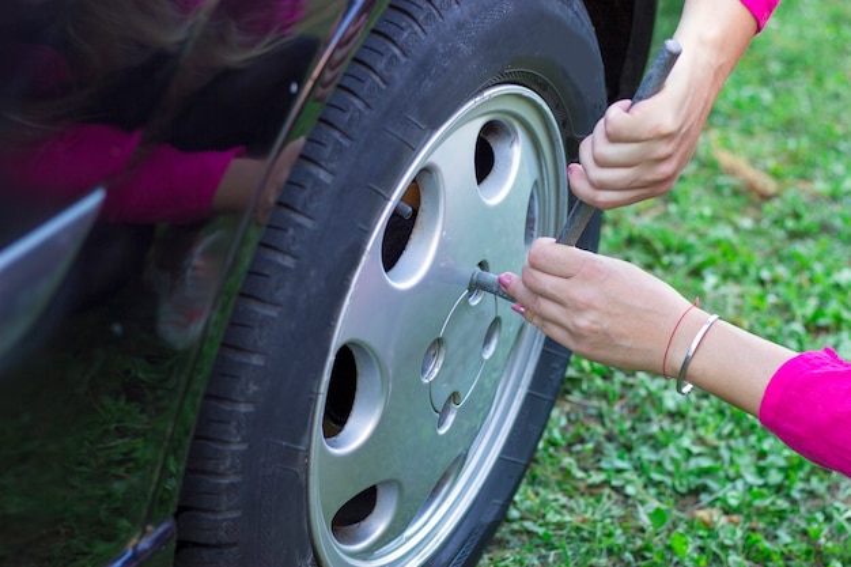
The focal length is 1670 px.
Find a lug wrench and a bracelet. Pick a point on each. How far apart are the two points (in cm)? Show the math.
Lug wrench: at (585, 208), depth ≈ 136.2 cm
Bracelet: at (691, 354), depth ≈ 131.7 cm
Difference in the image plane ≈ 14.1 cm
Depth difference = 136.2 - 131.7 = 4.5 cm
Total distance = sqrt(difference in the image plane^2 + depth difference^2) = sqrt(14.1^2 + 4.5^2) = 14.8 cm
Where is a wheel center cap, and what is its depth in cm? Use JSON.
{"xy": [461, 350], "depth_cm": 150.1}
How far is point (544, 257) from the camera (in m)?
1.336
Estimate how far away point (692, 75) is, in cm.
135.4
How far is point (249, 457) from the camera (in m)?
1.222
